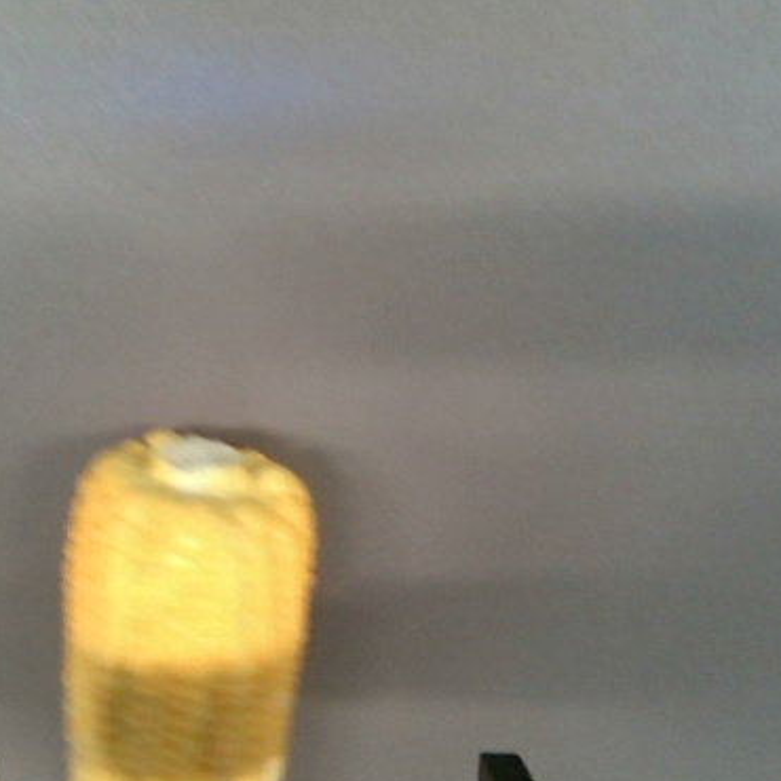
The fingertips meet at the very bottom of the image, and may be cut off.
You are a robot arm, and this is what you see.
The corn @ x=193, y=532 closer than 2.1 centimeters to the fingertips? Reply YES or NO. NO
